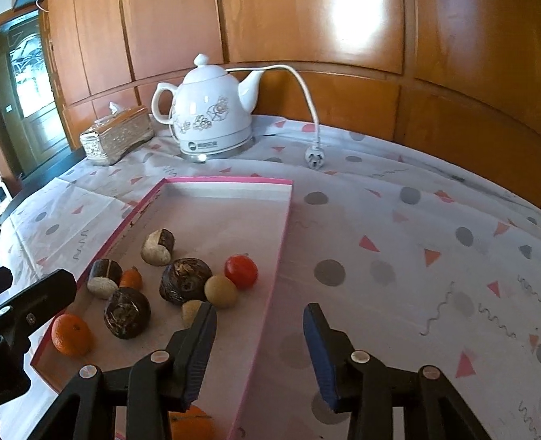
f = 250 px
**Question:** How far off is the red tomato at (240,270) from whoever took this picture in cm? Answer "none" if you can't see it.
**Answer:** The depth is 20.2 centimeters.

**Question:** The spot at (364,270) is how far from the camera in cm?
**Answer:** I'd estimate 22.8 centimeters.

